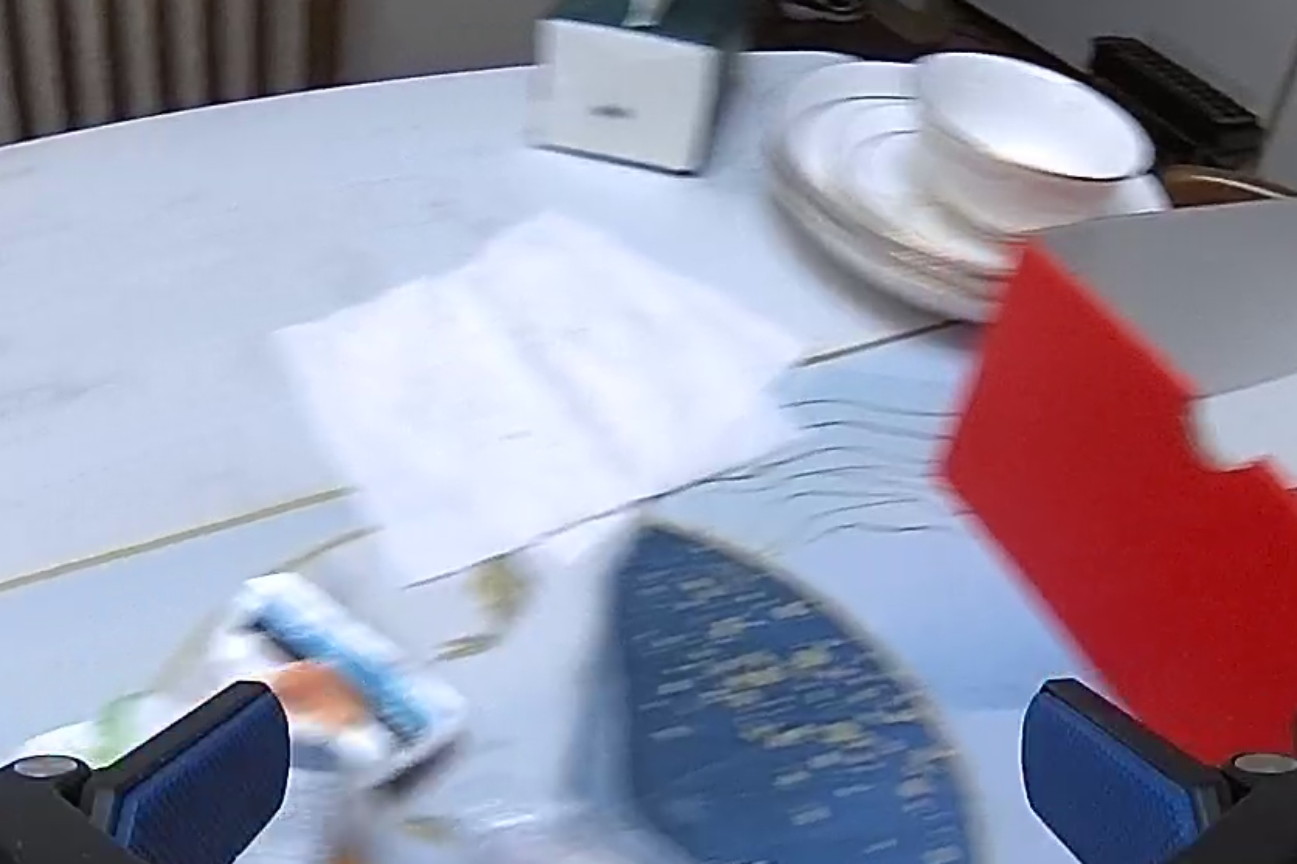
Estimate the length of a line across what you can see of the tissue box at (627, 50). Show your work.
Actual size ≈ 9.8 cm
Opposite edges: (537, 32), (732, 71)
Size in pixels = √((732 − 537)² + (71 − 32)²) = 199 px
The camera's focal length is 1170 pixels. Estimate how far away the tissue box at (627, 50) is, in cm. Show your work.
Distance = focal length × actual size / size in pixels = 1170 × 9.8 / 199 = 57.6 cm
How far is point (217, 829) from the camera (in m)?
0.113
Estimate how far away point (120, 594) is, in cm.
34.7
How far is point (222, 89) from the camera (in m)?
1.170
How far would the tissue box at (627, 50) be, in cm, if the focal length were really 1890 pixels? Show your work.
Distance = focal length × actual size / size in pixels = 1890 × 9.8 / 199 = 93.1 cm
